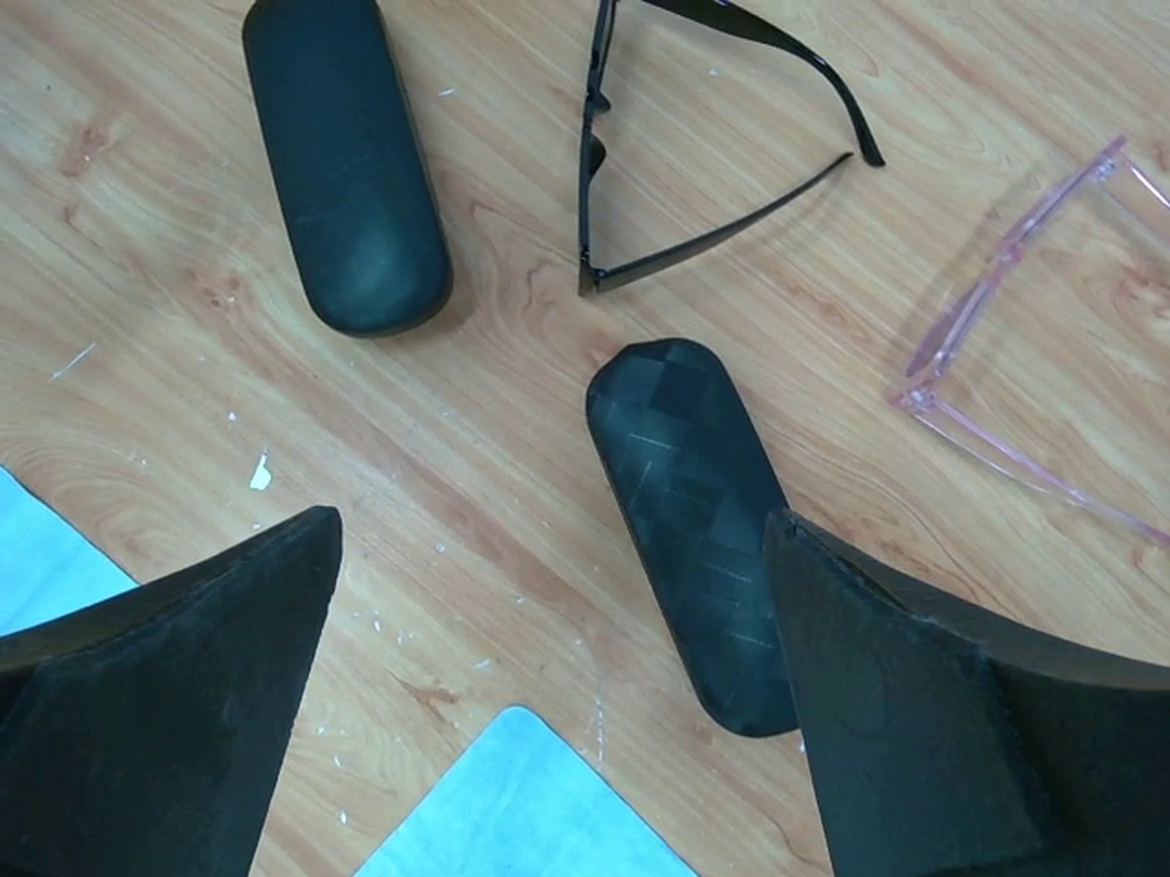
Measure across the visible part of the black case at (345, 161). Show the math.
Actual size ≈ 5.9 cm
Endpoints: (275, 180), (418, 142)
Apparent size = √((418 − 275)² + (180 − 142)²) = 148 px
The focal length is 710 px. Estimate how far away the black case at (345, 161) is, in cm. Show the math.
Distance from the camera = focal length × actual size / apparent size = 710 × 5.9 / 148 = 28.3 cm
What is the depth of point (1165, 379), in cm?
32.9
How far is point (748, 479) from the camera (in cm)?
26.9
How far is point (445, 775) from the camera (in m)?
0.283
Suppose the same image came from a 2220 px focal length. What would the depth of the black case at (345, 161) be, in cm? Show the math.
Distance from the camera = focal length × actual size / apparent size = 2220 × 5.9 / 148 = 88.5 cm
